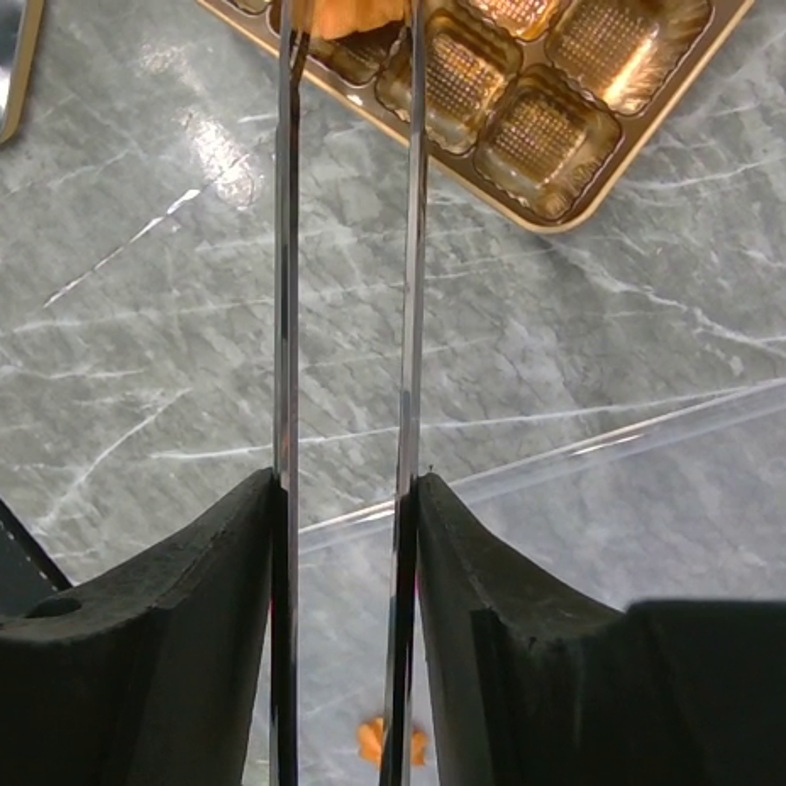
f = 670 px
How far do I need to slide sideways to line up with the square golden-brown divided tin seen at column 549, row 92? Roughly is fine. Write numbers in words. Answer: right by eight centimetres
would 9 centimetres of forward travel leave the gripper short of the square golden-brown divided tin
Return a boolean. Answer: true
